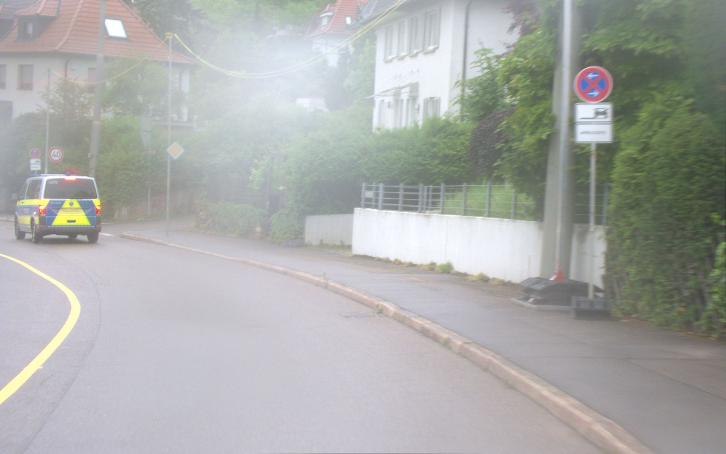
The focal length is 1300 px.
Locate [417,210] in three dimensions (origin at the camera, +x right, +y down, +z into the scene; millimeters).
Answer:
(1272, -262, 29079)

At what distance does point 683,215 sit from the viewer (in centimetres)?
1442

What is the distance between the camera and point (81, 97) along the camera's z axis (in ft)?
193

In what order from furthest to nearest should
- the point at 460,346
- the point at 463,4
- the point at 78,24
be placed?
the point at 78,24
the point at 463,4
the point at 460,346

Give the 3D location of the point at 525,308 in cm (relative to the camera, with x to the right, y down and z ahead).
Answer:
(198, 103, 1558)

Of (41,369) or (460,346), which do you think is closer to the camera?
(41,369)

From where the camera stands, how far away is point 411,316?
1525 centimetres

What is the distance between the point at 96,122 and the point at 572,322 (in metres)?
47.3

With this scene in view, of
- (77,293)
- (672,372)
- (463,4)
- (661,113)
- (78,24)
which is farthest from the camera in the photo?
(78,24)

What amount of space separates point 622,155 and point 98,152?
4501cm

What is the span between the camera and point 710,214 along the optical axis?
1304cm

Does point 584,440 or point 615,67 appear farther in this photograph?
point 615,67

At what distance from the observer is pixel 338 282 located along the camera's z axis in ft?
67.3

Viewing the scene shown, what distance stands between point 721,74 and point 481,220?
11.4m

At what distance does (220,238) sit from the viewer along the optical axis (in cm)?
3766

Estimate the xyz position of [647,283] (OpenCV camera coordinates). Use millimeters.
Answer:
(3265, 696, 14739)

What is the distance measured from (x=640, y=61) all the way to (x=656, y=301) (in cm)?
323

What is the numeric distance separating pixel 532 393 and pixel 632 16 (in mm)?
7653

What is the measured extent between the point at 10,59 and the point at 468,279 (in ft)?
189

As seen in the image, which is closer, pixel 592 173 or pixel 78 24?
pixel 592 173

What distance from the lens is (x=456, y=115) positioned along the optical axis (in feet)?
112

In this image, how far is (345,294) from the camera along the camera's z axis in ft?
63.6

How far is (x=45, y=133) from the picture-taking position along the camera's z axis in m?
53.0
